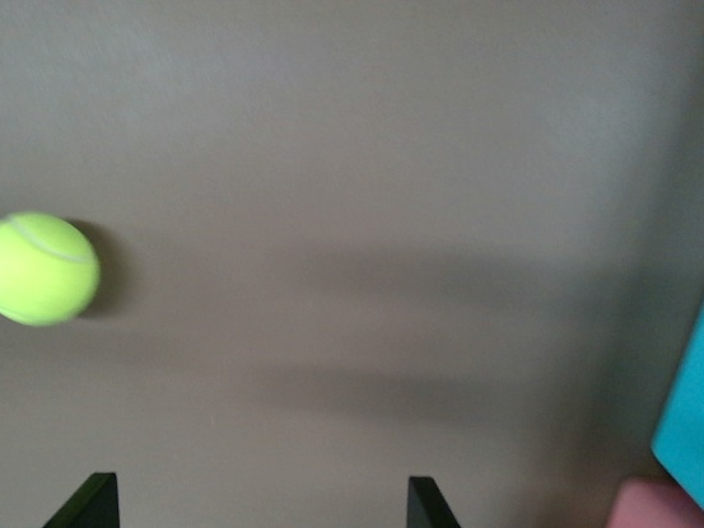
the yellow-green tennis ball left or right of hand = left
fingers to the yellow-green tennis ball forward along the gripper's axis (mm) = 126
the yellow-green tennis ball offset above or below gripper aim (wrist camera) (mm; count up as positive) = 69
